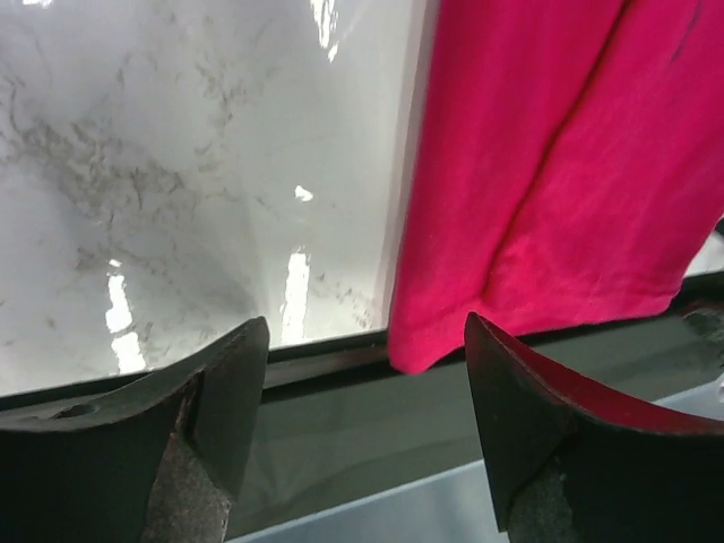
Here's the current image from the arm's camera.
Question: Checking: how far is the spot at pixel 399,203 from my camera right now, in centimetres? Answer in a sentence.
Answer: The spot at pixel 399,203 is at a depth of 14.7 cm.

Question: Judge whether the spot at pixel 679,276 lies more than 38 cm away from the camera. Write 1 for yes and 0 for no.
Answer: 0

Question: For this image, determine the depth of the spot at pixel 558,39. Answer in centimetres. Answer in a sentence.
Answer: From where the picture was taken, the spot at pixel 558,39 is about 12.3 cm away.

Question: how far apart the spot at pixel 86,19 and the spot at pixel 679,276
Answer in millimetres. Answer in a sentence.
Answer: The vector from the spot at pixel 86,19 to the spot at pixel 679,276 has a length of 250 mm.

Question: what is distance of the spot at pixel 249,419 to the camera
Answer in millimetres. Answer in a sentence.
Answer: Relative to the camera, the spot at pixel 249,419 sits at a depth of 128 mm.

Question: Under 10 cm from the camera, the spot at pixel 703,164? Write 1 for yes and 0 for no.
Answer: 0

